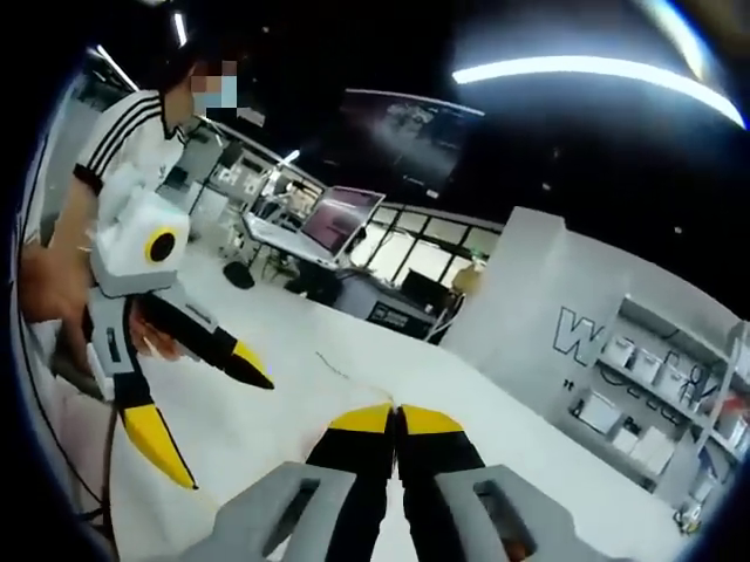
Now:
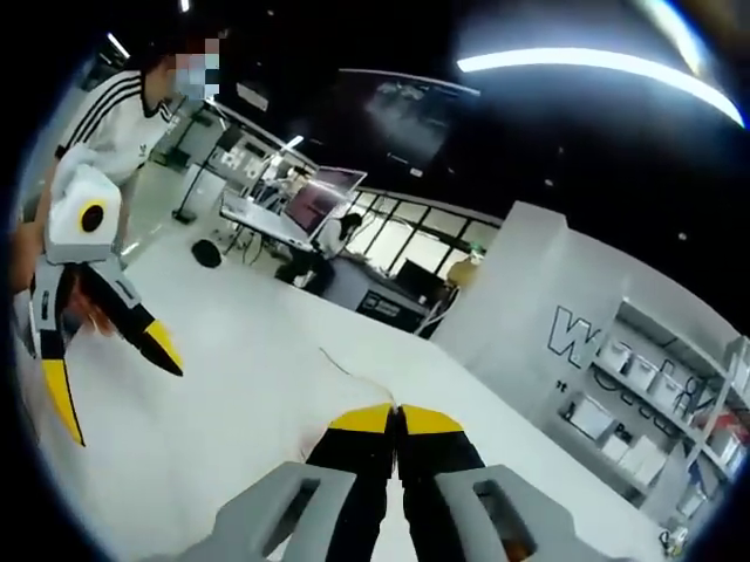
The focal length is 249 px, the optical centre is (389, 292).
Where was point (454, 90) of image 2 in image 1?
[462, 112]
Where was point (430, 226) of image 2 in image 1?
[431, 235]
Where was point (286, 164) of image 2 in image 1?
[285, 179]
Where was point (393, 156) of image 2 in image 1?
[409, 178]
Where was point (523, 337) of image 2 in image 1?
[529, 339]
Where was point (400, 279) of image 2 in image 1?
[405, 289]
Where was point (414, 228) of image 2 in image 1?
[415, 238]
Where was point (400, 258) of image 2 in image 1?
[403, 268]
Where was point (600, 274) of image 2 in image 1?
[600, 273]
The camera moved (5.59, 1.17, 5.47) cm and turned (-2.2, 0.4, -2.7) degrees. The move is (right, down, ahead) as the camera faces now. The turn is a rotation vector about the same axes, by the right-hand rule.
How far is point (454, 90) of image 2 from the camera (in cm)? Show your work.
Same point in image 1: (462, 112)
Lens distortion: too large to triangulate
Depth ≈ 51.7 cm
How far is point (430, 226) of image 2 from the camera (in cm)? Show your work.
Same point in image 1: (431, 235)
Lens distortion: small
Without the rotation = (431, 235) rotated by (2.2, -0.4, 2.7) degrees = (432, 227)
Parallax in x = 432 - 430 = 2 px, too small to triangulate
Depth ≈ 453.7 cm
